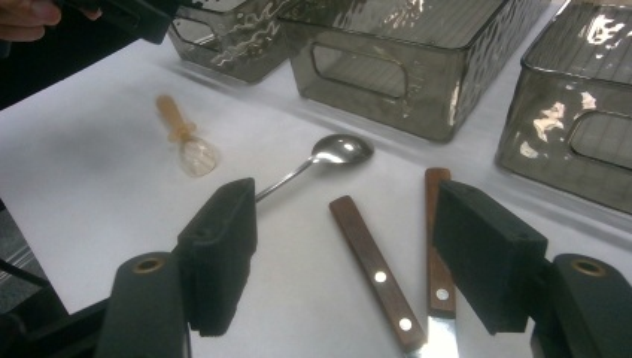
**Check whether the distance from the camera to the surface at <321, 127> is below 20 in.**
yes

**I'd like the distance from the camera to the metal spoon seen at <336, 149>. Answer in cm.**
The metal spoon seen at <336, 149> sits about 24.4 cm away.

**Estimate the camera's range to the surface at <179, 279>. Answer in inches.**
2.4 in.

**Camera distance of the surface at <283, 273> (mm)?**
It's 196 mm away.

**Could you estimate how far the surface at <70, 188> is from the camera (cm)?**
Its depth is about 28.6 cm.

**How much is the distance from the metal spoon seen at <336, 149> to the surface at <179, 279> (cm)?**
19.2 cm

